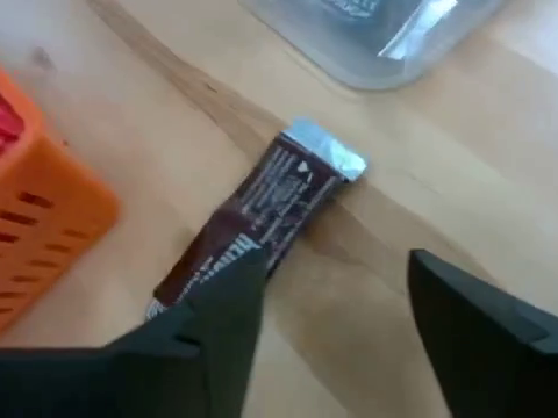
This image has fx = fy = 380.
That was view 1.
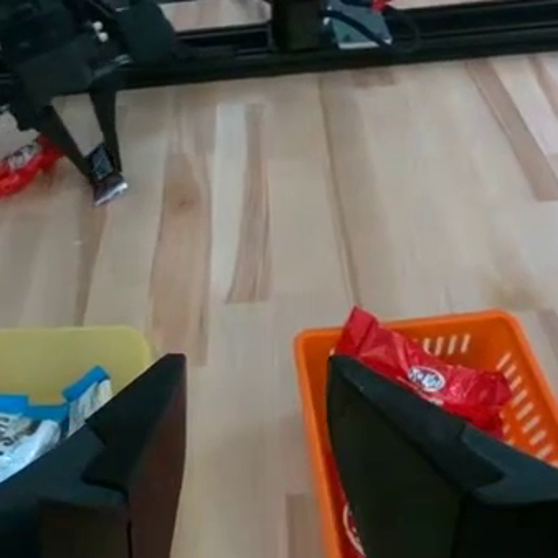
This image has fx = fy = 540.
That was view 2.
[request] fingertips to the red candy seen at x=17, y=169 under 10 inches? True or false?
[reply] False.
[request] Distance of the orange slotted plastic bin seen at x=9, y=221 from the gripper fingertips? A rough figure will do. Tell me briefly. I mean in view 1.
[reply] That's about 4 inches.
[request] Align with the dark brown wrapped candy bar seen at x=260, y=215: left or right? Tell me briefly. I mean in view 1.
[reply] Left for the dark brown wrapped candy bar seen at x=260, y=215.
